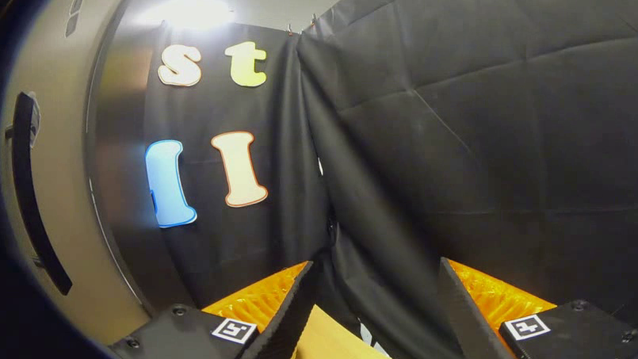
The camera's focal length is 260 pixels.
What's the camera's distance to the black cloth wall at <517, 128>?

0.383 m

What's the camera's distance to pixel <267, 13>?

2.094 m

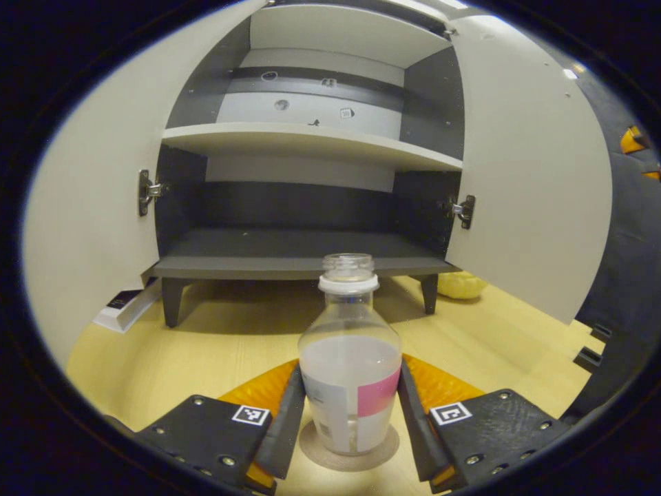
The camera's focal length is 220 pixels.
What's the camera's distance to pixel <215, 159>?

0.451 m

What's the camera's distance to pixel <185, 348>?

0.246 m

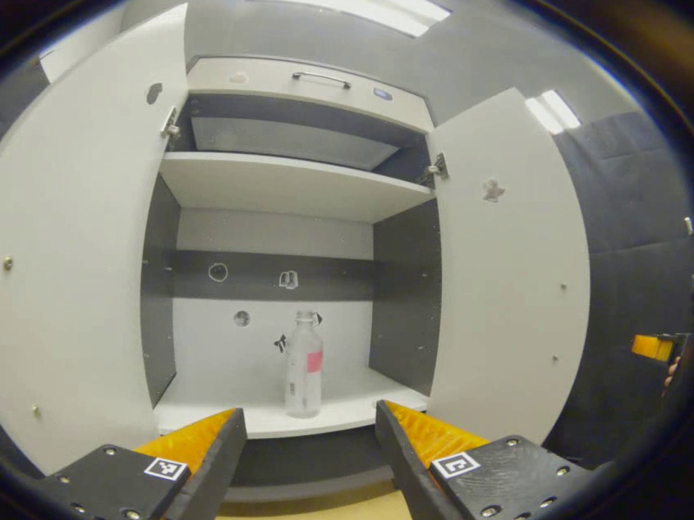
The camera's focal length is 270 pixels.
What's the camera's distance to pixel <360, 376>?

0.601 m

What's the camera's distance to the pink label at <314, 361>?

0.377 m

